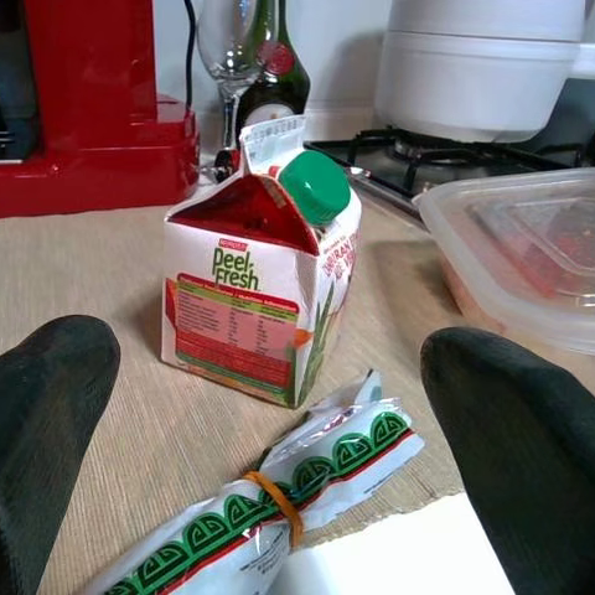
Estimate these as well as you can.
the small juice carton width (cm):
8
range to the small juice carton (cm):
20
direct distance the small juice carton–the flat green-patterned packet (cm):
9
